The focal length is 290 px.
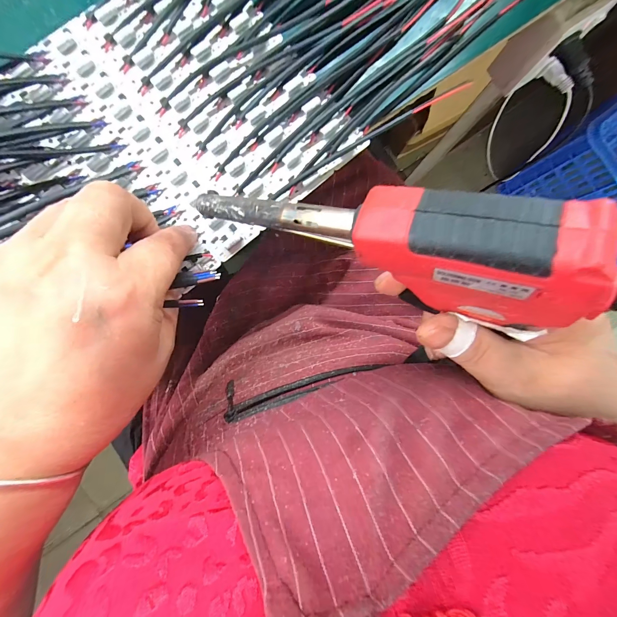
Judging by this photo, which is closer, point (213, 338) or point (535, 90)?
point (213, 338)

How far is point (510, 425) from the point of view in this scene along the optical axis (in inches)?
5.15

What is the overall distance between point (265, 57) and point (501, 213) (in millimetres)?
213

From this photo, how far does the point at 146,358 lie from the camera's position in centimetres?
13.9

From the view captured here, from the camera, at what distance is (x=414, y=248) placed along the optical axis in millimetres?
106

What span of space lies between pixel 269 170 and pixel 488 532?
227 mm

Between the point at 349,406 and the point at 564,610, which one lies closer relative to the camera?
the point at 564,610

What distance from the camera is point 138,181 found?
206 mm

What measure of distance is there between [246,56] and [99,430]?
0.257 meters

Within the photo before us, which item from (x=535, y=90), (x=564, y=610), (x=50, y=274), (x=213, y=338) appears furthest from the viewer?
(x=535, y=90)

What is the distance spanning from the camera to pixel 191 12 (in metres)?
0.209

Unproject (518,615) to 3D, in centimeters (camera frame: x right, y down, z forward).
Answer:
(6.6, 9.6, 9.1)

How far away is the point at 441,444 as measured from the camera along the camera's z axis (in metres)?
0.128

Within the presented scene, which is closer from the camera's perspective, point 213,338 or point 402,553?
point 402,553

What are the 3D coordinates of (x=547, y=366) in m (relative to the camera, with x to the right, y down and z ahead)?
(0.116, 0.028, 0.141)

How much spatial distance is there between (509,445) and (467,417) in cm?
1.9

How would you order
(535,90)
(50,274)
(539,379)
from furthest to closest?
1. (535,90)
2. (539,379)
3. (50,274)

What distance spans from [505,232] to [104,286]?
14.8 centimetres

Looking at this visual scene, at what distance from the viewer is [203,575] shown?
113 mm

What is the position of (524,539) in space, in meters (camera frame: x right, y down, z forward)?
(0.076, 0.081, 0.102)

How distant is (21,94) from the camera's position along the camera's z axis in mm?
200

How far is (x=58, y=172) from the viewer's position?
201 mm

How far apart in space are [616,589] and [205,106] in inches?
12.14
